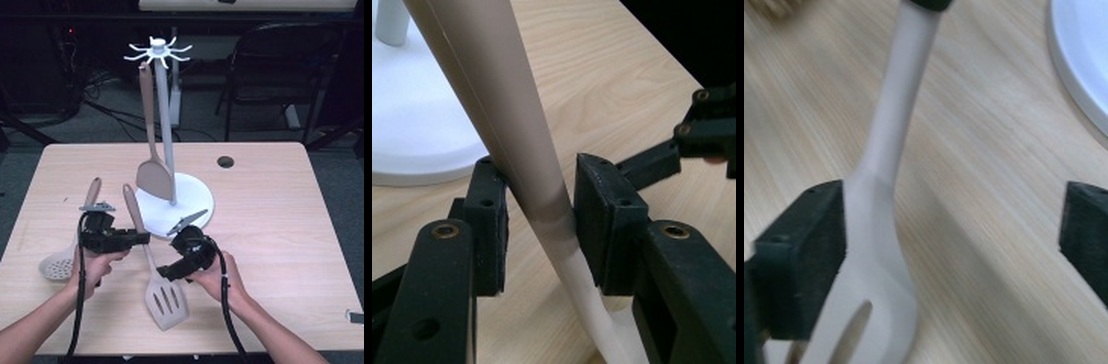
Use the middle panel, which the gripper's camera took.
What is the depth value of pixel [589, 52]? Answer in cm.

36.4 centimetres

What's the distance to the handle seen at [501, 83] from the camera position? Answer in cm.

7.3 centimetres

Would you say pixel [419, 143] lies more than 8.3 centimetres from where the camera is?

yes

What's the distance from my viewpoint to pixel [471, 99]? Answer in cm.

7.5 centimetres

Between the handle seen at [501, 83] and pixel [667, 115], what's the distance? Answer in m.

0.344 metres

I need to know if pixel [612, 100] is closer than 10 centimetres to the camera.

no

